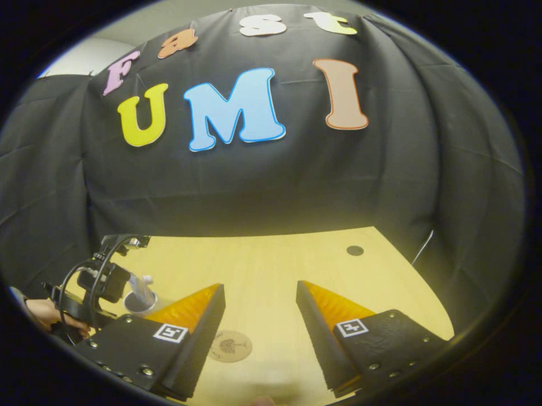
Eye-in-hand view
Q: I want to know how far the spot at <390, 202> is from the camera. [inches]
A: 21.2in.
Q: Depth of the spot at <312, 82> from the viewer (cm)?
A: 42.9cm.
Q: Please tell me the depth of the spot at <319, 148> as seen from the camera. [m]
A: 0.515m.
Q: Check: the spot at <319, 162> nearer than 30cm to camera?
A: No.
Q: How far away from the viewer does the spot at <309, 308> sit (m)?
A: 0.106m.
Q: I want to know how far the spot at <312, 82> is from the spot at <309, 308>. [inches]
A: 23.9in.
